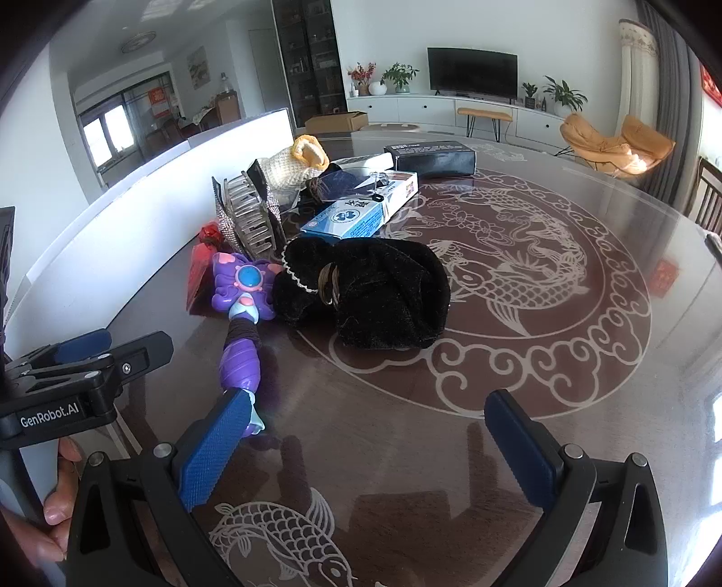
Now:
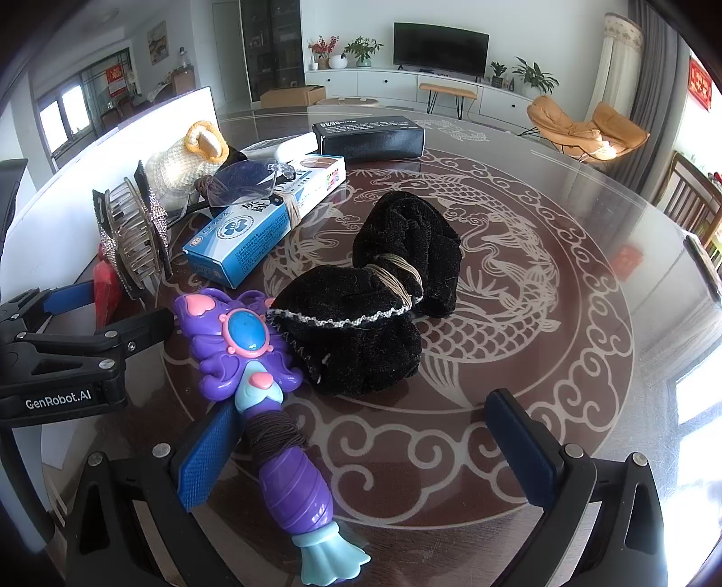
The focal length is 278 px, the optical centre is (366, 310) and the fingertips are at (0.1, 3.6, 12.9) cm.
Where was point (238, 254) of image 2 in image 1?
[351, 234]
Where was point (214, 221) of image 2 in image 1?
[324, 211]
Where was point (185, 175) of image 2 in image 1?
[290, 177]
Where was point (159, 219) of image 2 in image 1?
[275, 207]
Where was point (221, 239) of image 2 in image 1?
[336, 223]
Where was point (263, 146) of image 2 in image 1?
[352, 161]
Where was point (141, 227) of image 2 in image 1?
[258, 211]
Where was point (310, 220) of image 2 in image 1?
[396, 218]
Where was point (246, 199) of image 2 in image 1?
[347, 198]
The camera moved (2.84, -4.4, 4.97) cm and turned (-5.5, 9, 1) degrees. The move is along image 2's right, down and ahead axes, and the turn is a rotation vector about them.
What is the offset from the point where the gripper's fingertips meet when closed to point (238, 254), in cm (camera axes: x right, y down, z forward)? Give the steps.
Same point in image 1: (351, 234)
Lens distortion: too large to triangulate
Estimated depth ≈ 14.1 cm
Right of the camera ≈ -7.1 cm
Down from the camera ≈ -3.1 cm
Offset = (right, down, depth) - fingertips = (-7.1, -3.1, 14.1) - (0.1, 3.6, 12.9) = (-7.2, -6.7, 1.2) cm
Would closing now pinch that exact spot? no
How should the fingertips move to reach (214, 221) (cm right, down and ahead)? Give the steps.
Same point in image 1: (324, 211)
Lens distortion: too large to triangulate
Estimated depth ≈ 15.6 cm
Right of the camera ≈ -10.0 cm
Down from the camera ≈ -5.8 cm
Offset = (right, down, depth) - fingertips = (-10.0, -5.8, 15.6) - (0.1, 3.6, 12.9) = (-10.1, -9.4, 2.7) cm
Would closing now pinch that exact spot? no
